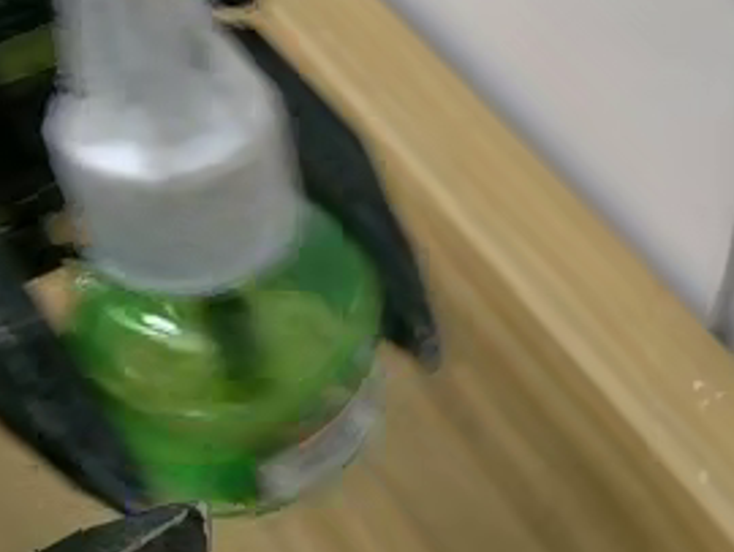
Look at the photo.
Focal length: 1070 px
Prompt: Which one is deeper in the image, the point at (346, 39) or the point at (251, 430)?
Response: The point at (346, 39).

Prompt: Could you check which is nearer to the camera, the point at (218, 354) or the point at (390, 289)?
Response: The point at (218, 354).

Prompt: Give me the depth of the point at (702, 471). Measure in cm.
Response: 37.5 centimetres.

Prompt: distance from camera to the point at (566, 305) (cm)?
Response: 43.4 centimetres.

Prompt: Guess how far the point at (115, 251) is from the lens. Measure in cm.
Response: 13.1 centimetres.

